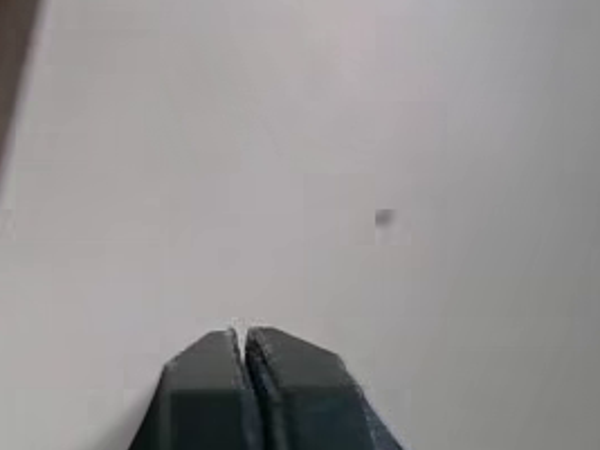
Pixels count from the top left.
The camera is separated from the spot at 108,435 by 3.7 in.
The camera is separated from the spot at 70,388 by 3.8 in.
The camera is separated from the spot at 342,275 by 4.6 in.
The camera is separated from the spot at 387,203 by 5.0 in.
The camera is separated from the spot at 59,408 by 3.8 in.
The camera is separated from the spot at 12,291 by 4.2 in.
